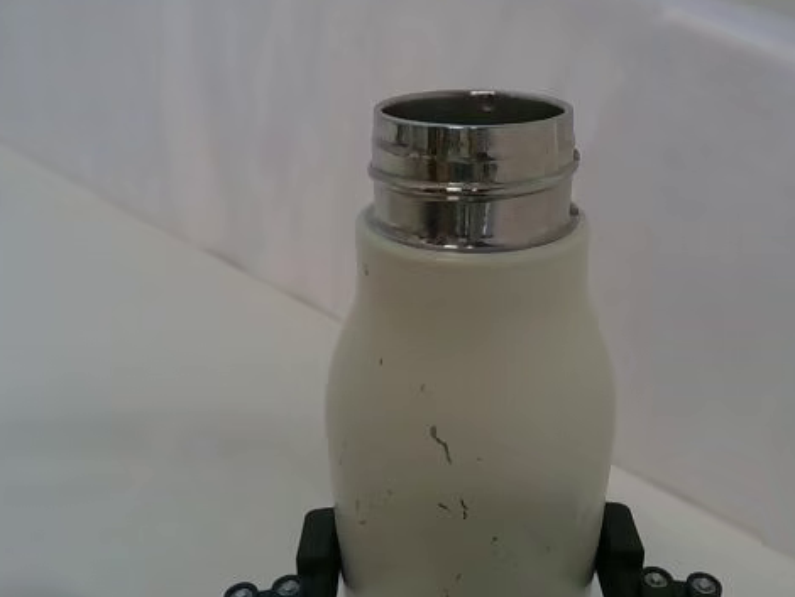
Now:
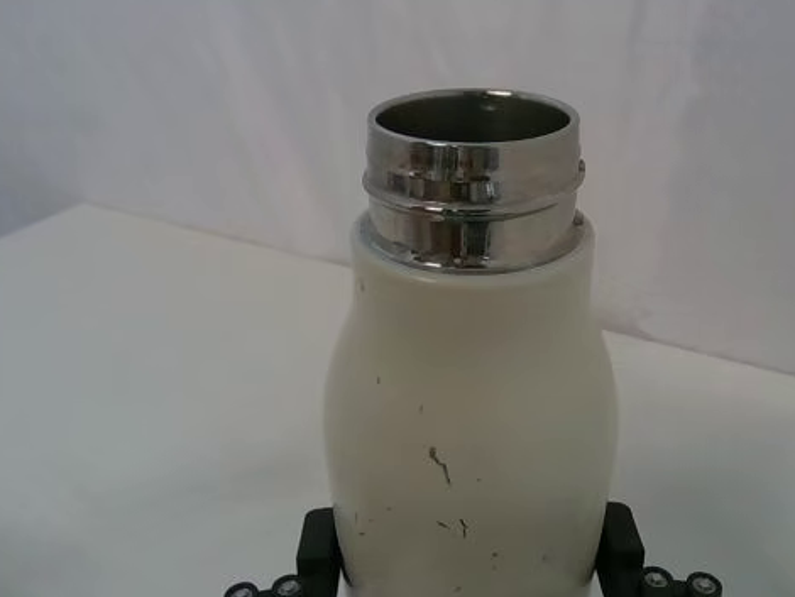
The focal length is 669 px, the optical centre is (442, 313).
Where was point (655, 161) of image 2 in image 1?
hidden
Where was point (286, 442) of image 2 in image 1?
[129, 408]
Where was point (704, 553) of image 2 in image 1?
hidden
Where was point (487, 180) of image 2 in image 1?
moved
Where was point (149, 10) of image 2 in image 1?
out of view
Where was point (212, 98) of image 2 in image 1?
[140, 68]
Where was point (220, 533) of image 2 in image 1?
[41, 477]
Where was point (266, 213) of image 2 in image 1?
[160, 191]
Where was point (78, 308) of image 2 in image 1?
out of view
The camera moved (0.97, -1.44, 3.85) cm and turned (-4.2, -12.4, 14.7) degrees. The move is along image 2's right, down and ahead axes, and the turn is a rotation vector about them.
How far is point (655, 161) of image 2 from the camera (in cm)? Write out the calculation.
In image 1: hidden, so can't triangulate
Depth by eye ≈ 38.3 cm
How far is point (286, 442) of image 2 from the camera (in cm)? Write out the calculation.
In image 1: (129, 408)
Lens distortion: small
With the camera's turn undone = (129, 408) rotated by (4.2, 12.4, -14.7) degrees = (317, 407)
Parallax in y = 407 − 442 = -35 px
Pixels from centre = 407 − 313 = 94 px
Depth = (focal length × move down − pixels from centre × move ahead) ÷ parallax = (669 × (-1.44) − 94 × 3.85) ÷ (-35) = (-963.36 − 361.9) ÷ (-35) = -1325.26 ÷ (-35) = 37.9 cm
